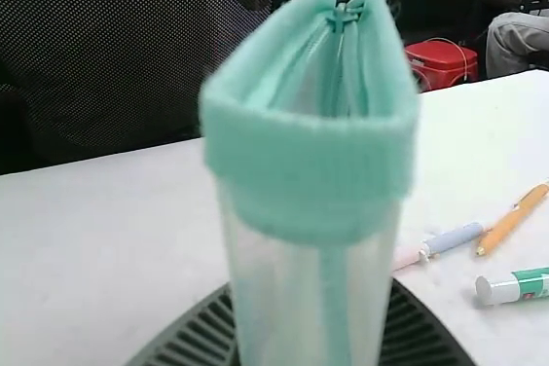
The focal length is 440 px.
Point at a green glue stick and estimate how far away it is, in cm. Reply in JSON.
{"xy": [533, 285], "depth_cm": 30.4}
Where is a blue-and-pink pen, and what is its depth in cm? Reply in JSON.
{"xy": [441, 244], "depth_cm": 34.9}
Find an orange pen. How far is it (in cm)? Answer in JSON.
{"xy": [514, 219], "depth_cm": 37.8}
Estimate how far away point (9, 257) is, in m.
0.337
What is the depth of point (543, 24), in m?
1.456
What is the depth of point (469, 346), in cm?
27.8
